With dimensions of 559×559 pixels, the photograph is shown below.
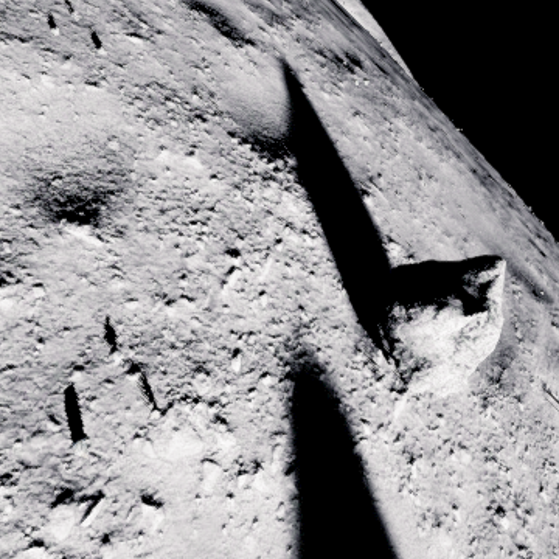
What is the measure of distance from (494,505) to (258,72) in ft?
8.97

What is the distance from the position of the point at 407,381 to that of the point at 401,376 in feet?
0.12

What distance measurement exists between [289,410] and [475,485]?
134 cm

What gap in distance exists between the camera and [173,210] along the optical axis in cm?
188

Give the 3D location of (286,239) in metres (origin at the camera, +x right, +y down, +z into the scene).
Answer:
(0.02, -0.20, 2.38)

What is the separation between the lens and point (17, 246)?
4.54 ft

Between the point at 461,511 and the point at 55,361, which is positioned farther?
the point at 461,511

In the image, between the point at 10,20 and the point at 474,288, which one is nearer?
the point at 10,20

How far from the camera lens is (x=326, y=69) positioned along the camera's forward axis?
4.15 metres

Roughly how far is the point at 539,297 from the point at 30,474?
16.5 feet

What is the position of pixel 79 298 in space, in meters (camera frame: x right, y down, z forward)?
(-0.61, 0.05, 1.48)

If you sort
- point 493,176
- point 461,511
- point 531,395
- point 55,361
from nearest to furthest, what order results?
point 55,361 < point 461,511 < point 531,395 < point 493,176

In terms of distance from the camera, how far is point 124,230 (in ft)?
5.50

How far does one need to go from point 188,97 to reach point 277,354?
1.28 m

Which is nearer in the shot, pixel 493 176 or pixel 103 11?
pixel 103 11

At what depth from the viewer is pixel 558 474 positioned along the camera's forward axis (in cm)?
364

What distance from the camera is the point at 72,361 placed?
1.41 meters

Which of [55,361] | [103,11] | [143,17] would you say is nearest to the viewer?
[55,361]

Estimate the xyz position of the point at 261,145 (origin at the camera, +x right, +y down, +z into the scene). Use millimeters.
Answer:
(-102, -733, 2608)

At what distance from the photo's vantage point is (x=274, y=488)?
5.91 feet

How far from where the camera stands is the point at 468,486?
2738mm

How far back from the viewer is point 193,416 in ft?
5.42

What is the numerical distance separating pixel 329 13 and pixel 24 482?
6.30m
